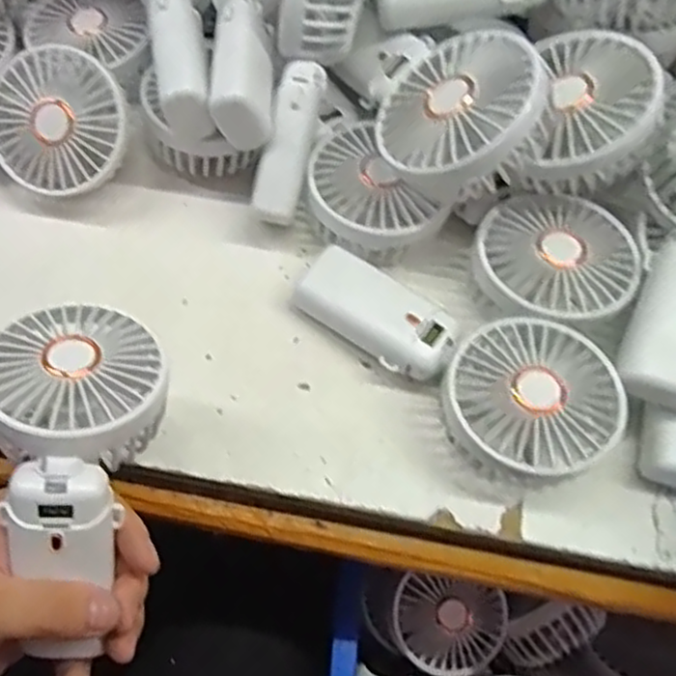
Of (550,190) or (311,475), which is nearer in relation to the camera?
(311,475)

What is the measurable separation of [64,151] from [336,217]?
0.560 ft

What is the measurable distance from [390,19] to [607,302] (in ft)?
0.677

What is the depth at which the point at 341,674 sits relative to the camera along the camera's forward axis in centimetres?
54.8

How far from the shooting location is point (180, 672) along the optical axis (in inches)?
21.54

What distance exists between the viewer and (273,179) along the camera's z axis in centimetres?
44.6

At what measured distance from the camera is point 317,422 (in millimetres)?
431

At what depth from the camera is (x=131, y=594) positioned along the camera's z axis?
30.4 cm

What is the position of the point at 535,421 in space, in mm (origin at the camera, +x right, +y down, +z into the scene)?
(94, 43, 405)

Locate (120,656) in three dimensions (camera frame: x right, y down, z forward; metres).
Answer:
(-0.095, 0.138, 0.304)

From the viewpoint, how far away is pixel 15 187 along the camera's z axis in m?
0.459

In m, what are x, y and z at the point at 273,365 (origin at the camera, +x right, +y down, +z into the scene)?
(-0.041, 0.017, 0.442)

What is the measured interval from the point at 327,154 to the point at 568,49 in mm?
142

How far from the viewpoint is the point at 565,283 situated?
0.451m

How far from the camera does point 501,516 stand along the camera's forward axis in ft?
1.402

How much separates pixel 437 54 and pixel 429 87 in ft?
0.078

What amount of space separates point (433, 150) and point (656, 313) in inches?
5.85

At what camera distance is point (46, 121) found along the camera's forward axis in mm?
420

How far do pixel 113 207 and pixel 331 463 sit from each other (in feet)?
0.720
